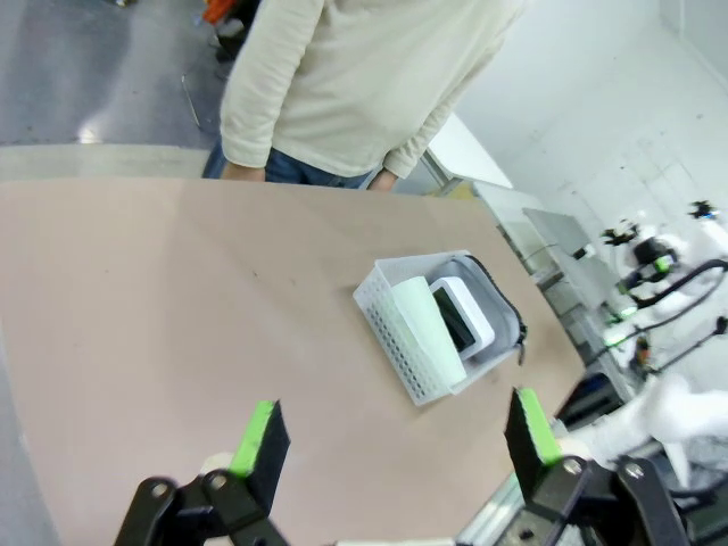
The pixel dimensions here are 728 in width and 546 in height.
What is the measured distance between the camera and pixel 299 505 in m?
0.378

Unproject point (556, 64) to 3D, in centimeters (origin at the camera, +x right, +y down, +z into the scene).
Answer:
(129.7, -144.5, 230.2)

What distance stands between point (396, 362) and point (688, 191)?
9.803 ft

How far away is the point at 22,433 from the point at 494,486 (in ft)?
2.021

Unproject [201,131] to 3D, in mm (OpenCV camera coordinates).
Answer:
(-851, -777, 1962)

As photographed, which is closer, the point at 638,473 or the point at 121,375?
the point at 638,473

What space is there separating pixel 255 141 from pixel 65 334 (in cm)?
39.4

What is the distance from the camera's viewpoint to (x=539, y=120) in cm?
278.9

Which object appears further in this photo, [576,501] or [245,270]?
[245,270]

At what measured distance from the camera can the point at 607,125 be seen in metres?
2.592

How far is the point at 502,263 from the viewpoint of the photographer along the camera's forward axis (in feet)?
3.459

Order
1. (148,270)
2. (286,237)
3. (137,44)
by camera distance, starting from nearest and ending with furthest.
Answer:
1. (148,270)
2. (286,237)
3. (137,44)

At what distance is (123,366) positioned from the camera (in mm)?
349

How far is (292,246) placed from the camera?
0.600m

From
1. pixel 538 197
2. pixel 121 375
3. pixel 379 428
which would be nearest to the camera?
pixel 121 375

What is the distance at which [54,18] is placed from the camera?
66.78 inches

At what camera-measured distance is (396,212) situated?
2.793 ft

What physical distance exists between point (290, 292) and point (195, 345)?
0.538 feet

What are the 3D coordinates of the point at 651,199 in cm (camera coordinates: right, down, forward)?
(214.2, -59.3, 251.5)

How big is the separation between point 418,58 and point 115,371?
24.28 inches

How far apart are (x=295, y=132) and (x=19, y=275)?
0.509 metres

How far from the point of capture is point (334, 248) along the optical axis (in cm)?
65.8

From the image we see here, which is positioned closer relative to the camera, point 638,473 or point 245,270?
point 638,473
